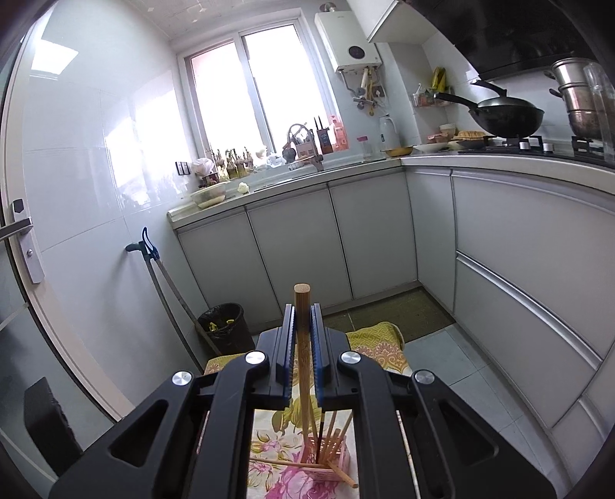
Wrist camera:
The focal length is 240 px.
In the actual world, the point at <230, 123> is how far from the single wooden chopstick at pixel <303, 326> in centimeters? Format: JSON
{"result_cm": 186.3}
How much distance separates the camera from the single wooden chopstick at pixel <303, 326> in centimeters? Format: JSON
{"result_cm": 11.7}
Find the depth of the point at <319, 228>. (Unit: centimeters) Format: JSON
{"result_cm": 113.9}
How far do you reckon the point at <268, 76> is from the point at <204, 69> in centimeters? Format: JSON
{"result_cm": 57.0}
